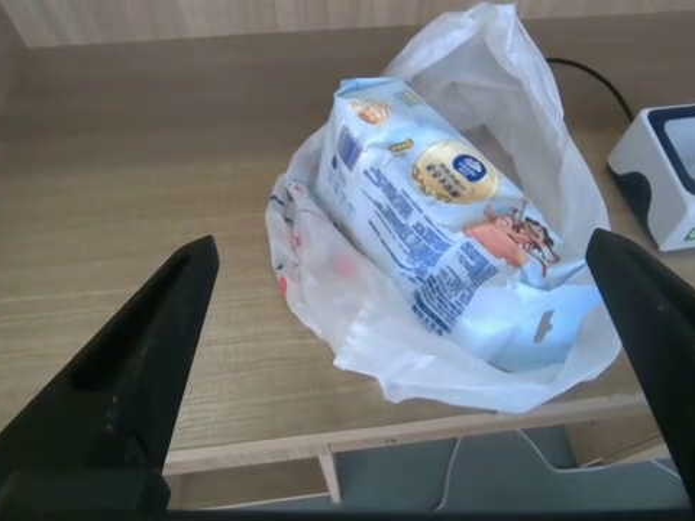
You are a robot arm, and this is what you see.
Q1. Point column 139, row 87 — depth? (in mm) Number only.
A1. 508

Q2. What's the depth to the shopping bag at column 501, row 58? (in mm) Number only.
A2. 351

